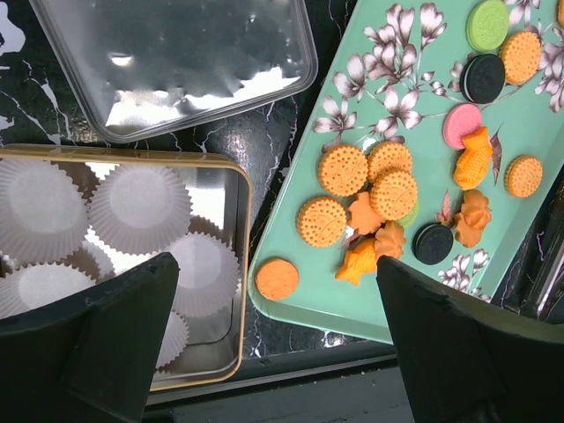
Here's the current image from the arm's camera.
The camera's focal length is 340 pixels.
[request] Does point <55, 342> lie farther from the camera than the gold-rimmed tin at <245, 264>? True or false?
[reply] false
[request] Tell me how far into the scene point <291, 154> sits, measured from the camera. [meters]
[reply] It's roughly 0.310 m from the lens.
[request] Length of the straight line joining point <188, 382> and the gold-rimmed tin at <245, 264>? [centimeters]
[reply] Just about 11.0 cm.
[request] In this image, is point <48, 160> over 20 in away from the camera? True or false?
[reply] false
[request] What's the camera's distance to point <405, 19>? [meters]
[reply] Maybe 0.304 m.
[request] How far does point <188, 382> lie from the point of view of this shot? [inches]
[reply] Approximately 10.9 in.
